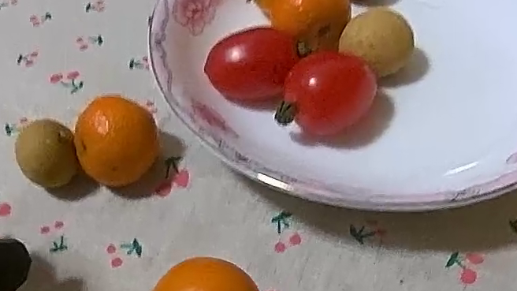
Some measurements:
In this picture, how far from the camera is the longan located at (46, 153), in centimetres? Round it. Roughly 22 centimetres from the viewpoint.
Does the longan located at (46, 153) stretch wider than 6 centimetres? no
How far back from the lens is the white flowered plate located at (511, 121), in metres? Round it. Estimated at 0.20 metres.
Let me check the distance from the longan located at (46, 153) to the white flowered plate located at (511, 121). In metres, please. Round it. Approximately 0.18 metres.
